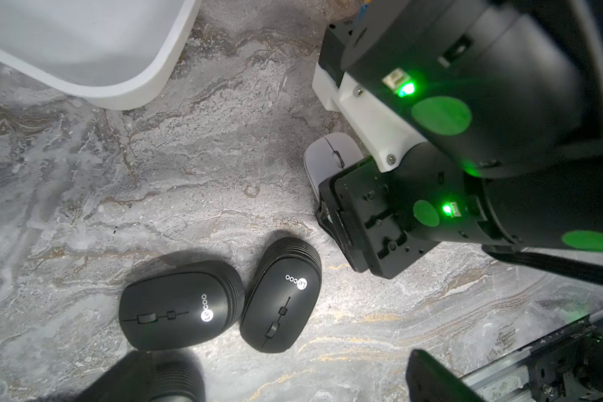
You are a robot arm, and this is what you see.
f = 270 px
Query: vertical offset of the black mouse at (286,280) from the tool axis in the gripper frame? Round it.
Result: 0.06 metres down
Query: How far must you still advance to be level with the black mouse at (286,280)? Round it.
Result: 0.12 metres
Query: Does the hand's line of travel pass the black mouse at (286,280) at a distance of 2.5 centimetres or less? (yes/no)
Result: no
